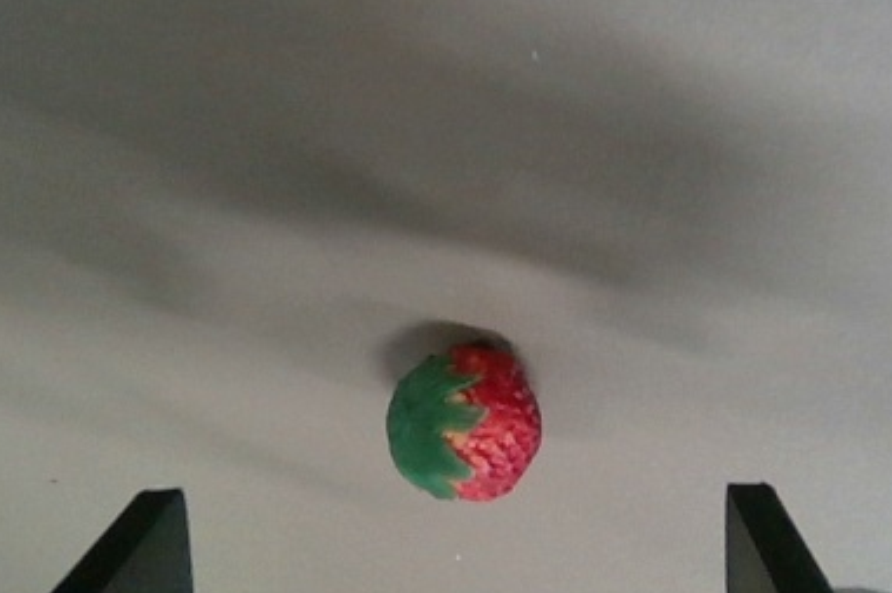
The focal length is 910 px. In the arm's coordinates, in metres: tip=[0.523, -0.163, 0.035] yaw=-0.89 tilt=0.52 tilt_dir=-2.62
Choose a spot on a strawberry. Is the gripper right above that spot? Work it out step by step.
Strawberry: pixel (462, 412)
Spot straight below the gripper: (483, 327)
Gap right in the image ≈ -0.003 m
Gap up in the image ≈ -0.008 m
Image right, in the arm's axes = (cos(yaw), sin(yaw)) = (cos(-0.89), sin(-0.89)) = (0.629, -0.777)
Image up, in the arm's axes = (-sin(yaw), cos(yaw)) = (0.777, 0.629)
Move = gap right × image right + gap up × image up = -0.003 × (0.629, -0.777) + (-0.008) × (0.777, 0.629) = (-0.008, -0.003) m
Target = tip + move = (0.523, -0.163) + (-0.008, -0.003) = (0.515, -0.166) m
Distance to move = √((-0.008)² + (-0.003)²) = 0.009 m
Lined up (within 0.02 m)? 0.009 < 0.02, so yes
